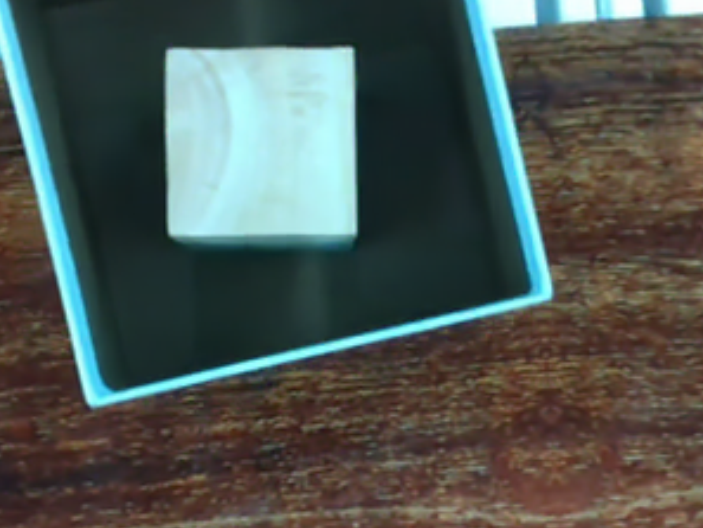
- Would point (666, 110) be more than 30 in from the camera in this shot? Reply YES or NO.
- NO
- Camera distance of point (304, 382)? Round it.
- 40 cm
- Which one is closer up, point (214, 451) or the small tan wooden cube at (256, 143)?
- The small tan wooden cube at (256, 143)
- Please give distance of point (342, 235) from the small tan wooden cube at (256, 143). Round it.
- 4 cm
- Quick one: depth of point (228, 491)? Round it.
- 39 cm
